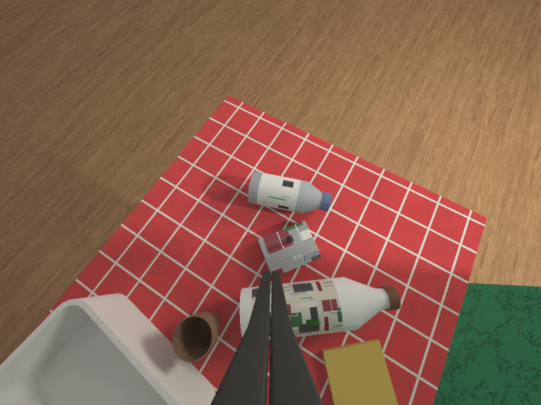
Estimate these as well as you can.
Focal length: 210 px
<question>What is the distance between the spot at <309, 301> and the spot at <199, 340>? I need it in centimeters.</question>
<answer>16.3</answer>
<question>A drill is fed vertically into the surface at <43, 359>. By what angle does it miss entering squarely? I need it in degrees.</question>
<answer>90</answer>
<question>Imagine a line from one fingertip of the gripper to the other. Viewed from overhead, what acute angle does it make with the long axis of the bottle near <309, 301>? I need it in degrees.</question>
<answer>8</answer>
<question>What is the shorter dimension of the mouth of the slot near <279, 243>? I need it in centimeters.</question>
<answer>1.1</answer>
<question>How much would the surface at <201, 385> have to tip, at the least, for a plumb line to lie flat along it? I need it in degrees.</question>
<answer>0</answer>
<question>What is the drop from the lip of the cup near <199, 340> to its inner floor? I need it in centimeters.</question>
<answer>6.8</answer>
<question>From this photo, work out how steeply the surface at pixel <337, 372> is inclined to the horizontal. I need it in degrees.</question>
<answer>0</answer>
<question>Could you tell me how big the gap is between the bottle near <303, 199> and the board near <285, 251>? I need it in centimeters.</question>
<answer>1.2</answer>
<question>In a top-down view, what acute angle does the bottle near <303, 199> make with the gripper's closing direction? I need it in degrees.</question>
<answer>11</answer>
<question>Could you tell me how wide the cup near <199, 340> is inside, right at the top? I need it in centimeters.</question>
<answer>4.5</answer>
